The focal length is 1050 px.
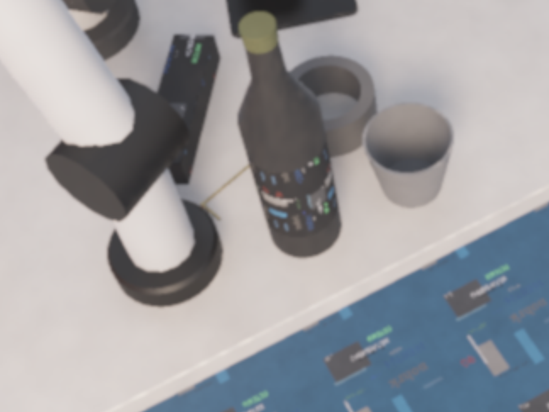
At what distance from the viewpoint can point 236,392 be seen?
78.53 inches

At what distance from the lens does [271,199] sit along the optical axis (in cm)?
99.4

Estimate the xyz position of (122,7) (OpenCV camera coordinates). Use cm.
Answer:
(-18.0, -23.6, 126.6)

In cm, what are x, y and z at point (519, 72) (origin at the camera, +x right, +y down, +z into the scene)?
(27.5, -15.0, 116.6)

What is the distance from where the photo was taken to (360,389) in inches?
77.08

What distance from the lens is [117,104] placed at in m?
0.890

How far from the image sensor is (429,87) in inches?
46.18

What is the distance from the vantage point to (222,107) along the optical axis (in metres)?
1.202

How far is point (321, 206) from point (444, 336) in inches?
41.25

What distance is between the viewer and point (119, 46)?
126.3 cm

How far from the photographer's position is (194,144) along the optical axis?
115.7 cm
